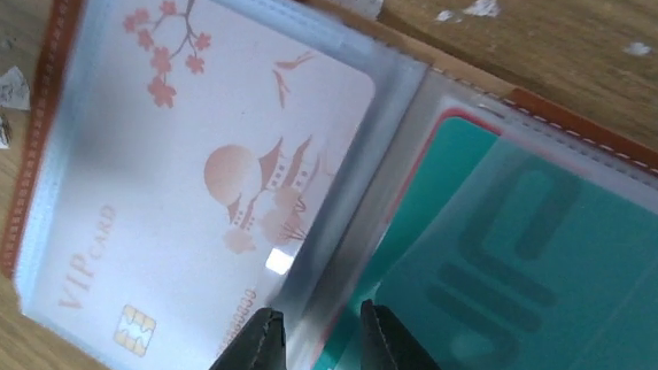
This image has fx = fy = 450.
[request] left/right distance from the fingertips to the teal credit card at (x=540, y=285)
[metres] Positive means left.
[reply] -0.038
